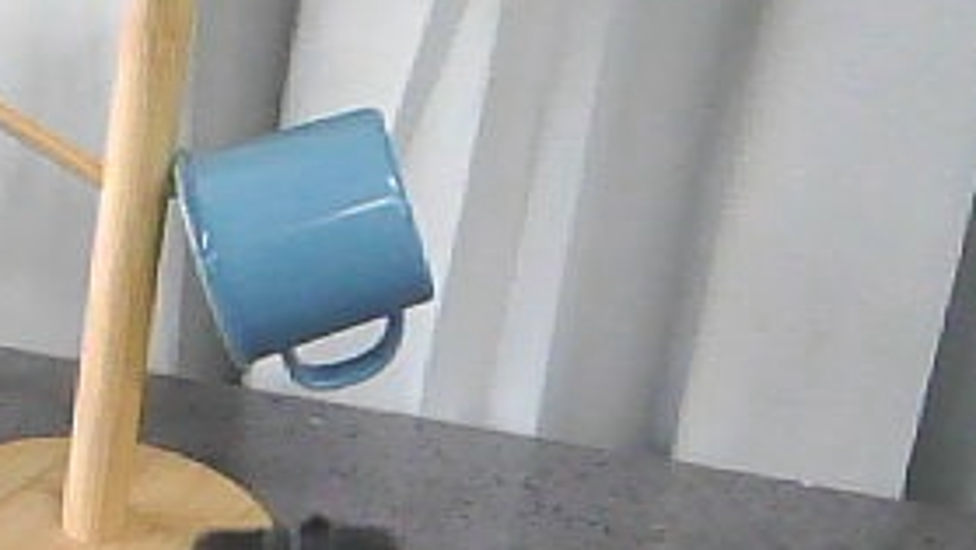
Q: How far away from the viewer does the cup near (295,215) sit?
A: roughly 51.8 cm
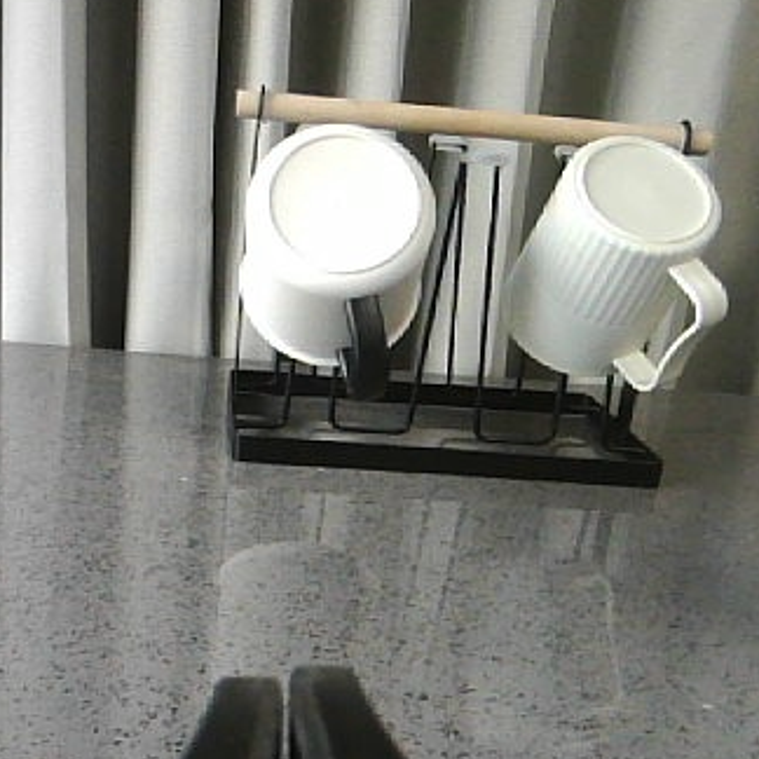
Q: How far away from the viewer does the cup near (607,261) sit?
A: roughly 53.1 cm
